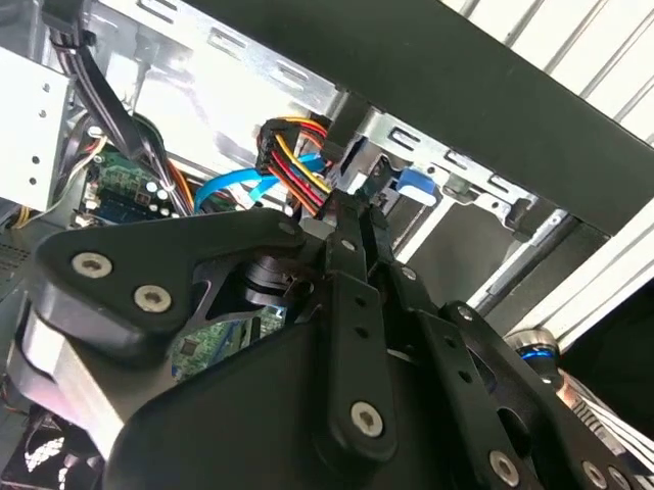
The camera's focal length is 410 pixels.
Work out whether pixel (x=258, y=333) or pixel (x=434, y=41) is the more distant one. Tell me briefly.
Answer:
My answer is pixel (x=258, y=333).
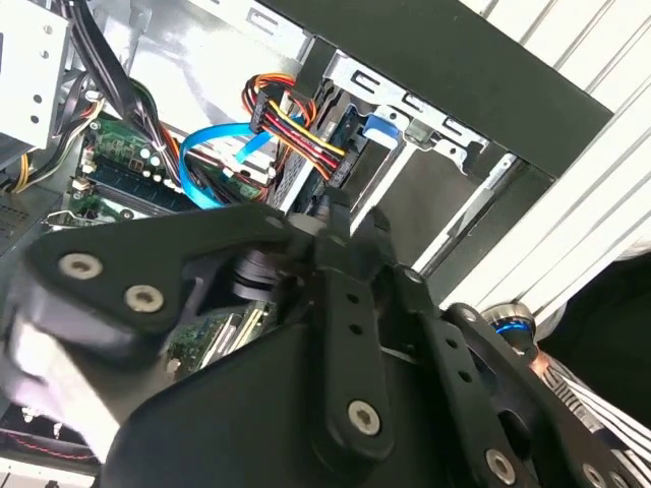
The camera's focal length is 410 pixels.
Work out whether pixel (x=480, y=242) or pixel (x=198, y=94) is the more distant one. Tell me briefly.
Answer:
My answer is pixel (x=198, y=94).
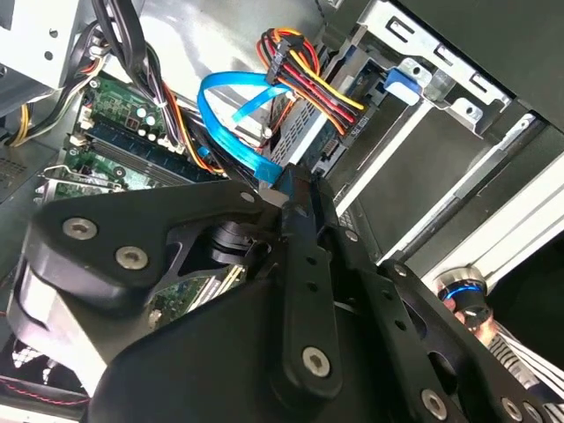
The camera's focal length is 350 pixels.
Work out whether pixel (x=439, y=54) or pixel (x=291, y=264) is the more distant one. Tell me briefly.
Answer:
My answer is pixel (x=439, y=54).
